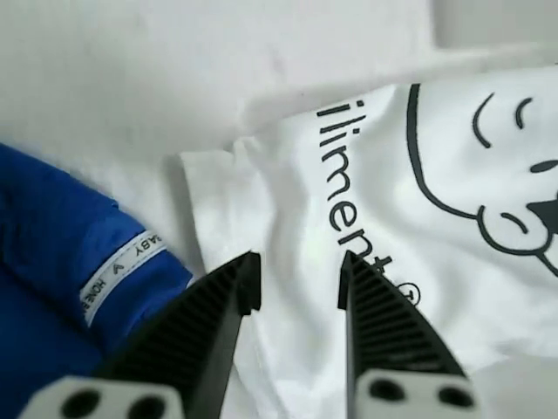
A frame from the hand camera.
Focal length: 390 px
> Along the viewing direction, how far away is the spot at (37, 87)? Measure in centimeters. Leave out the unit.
15
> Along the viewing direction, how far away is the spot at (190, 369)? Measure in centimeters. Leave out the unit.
9
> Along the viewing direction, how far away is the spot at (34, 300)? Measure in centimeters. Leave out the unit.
16
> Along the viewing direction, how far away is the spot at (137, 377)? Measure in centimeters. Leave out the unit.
8
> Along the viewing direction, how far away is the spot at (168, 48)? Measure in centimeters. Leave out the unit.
14
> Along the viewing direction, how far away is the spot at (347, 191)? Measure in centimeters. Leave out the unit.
16
